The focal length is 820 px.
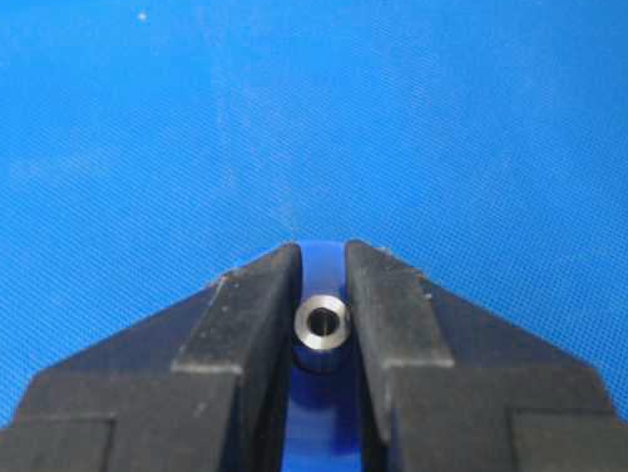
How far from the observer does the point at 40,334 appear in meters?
0.213

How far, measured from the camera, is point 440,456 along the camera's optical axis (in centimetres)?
7.9

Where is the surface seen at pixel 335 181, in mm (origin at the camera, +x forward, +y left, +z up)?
(242, -6, 16)

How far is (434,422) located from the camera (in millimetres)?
83

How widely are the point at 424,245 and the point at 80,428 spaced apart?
6.26 inches

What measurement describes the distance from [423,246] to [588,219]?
0.050 metres

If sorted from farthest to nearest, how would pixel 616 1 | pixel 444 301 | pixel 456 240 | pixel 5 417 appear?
1. pixel 616 1
2. pixel 456 240
3. pixel 5 417
4. pixel 444 301

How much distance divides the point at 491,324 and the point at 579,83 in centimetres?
17.9

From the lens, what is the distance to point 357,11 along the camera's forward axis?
0.281 meters

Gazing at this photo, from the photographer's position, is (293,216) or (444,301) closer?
(444,301)

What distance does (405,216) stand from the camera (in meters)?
0.236

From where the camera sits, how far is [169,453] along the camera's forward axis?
80 mm

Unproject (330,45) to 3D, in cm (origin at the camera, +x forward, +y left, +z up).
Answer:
(27.2, -0.5, 6.3)

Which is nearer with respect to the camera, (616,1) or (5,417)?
(5,417)

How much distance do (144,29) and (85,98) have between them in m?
0.034

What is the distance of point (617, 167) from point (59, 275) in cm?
16.6

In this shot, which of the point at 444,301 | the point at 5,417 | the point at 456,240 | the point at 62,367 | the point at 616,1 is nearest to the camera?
the point at 62,367

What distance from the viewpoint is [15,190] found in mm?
238

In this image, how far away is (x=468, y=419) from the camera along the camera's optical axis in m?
0.082

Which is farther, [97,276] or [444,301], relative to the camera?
[97,276]

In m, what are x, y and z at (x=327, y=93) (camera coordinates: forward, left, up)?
(0.260, -0.004, 0.045)

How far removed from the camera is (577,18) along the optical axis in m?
0.281

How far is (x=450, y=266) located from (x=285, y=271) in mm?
102
